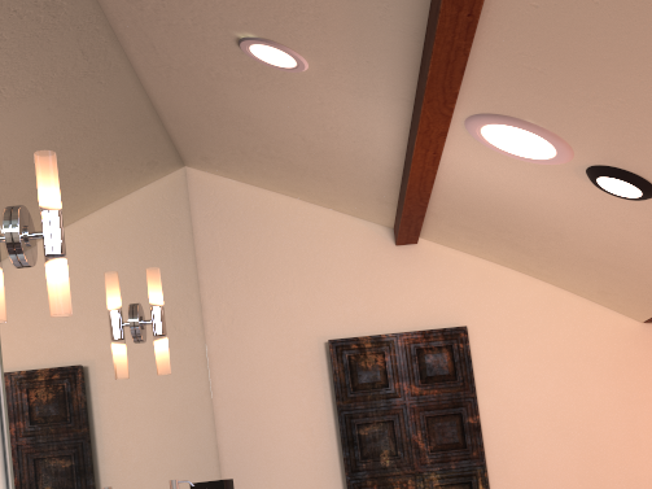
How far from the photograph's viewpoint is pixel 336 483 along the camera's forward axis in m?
5.18

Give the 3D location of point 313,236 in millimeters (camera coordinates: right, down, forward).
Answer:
(-58, -33, 5445)

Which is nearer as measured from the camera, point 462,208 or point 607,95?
point 607,95

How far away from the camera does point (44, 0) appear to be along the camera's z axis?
9.63 ft

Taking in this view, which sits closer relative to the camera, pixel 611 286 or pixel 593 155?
pixel 593 155

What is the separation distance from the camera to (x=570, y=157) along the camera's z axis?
3.63 metres

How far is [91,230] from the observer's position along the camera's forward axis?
306 centimetres

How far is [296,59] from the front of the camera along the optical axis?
3650mm

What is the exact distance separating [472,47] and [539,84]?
227mm

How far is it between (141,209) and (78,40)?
81 centimetres

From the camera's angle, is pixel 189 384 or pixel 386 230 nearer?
pixel 189 384

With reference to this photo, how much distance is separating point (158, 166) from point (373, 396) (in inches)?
56.9

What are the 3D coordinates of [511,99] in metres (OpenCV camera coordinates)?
(0.54, -0.42, 3.37)

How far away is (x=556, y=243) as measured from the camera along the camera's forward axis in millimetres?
4656

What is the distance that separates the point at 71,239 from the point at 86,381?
344mm

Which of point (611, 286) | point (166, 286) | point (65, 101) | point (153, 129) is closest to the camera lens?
point (65, 101)

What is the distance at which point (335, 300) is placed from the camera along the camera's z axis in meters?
5.37

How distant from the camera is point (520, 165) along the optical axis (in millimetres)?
3901

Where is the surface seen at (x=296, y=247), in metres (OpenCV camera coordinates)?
(-0.14, 0.02, 5.44)

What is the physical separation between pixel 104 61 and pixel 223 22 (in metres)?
0.40

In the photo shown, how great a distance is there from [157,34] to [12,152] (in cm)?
157

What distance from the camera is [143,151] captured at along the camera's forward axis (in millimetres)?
4220

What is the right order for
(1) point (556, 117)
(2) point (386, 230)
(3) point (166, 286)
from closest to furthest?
(1) point (556, 117), (3) point (166, 286), (2) point (386, 230)
